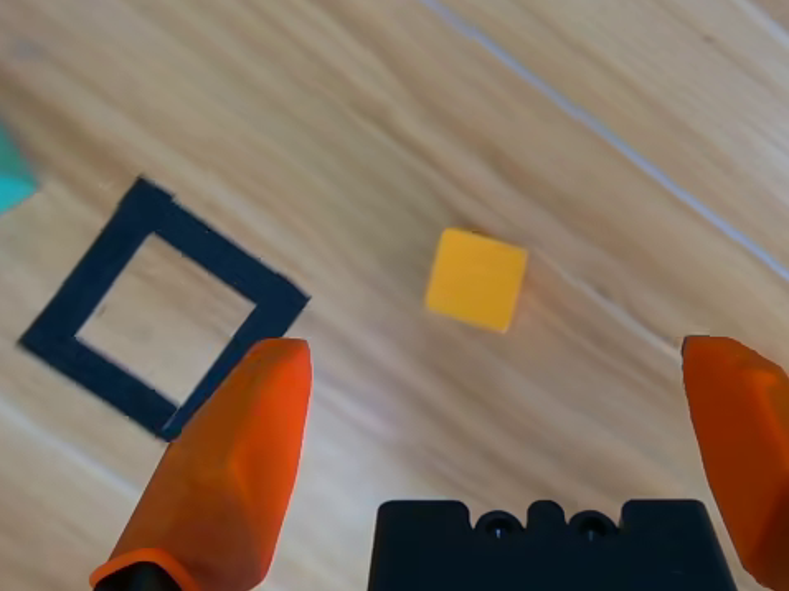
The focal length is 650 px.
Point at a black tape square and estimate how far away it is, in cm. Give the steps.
Location: (147, 212)
Opposite edges: (104, 401), (223, 238)
Size in pixels = sqrt((223 - 104)**2 + (401 - 238)**2) = 202 px
True size ~ 9.9 cm
Distance = focal length * true size / size in pixels = 650 * 9.9 / 202 = 31.9 cm
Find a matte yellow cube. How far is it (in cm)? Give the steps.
Location: (477, 273)
Opposite edges: (432, 268), (518, 291)
Size in pixels = sqrt((518 - 432)**2 + (291 - 268)**2) = 89 px
True size ~ 3.9 cm
Distance = focal length * true size / size in pixels = 650 * 3.9 / 89 = 28.5 cm
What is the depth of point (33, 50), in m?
0.309
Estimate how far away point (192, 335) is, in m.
0.318
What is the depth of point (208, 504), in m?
0.098
